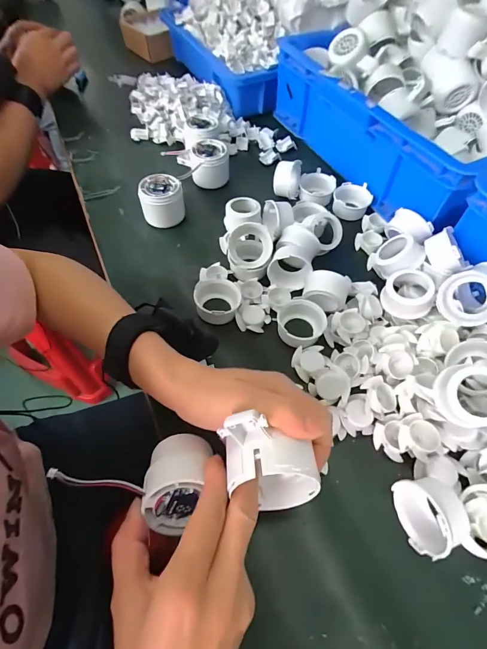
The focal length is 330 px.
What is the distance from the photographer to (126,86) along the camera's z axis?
0.695 meters

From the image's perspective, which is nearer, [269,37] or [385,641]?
[385,641]

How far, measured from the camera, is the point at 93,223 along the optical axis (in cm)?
48.8

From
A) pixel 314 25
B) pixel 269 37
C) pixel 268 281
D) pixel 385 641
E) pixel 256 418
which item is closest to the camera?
pixel 256 418

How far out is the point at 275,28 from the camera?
24.43 inches

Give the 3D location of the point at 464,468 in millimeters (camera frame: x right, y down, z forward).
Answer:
(200, 130, 302)

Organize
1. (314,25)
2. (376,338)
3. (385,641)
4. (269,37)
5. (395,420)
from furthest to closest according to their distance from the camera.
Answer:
(269,37), (314,25), (376,338), (395,420), (385,641)

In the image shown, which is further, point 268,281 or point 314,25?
point 314,25

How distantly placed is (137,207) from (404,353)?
1.337 ft

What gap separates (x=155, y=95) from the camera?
2.103 feet

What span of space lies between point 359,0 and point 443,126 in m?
0.245

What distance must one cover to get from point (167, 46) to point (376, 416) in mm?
848

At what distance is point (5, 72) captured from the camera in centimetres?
54.6

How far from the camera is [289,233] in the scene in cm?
41.2

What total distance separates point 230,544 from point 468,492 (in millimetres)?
214

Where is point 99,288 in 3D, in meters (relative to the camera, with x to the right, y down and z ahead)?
(-0.129, -0.032, 0.299)

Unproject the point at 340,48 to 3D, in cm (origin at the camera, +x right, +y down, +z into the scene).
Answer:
(14.9, -42.5, 51.3)

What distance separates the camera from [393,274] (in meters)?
0.381

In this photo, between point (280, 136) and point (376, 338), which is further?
point (280, 136)

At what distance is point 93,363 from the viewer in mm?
987

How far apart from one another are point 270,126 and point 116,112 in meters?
0.362

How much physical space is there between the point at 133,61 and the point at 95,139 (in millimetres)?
504

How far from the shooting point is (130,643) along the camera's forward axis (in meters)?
0.180
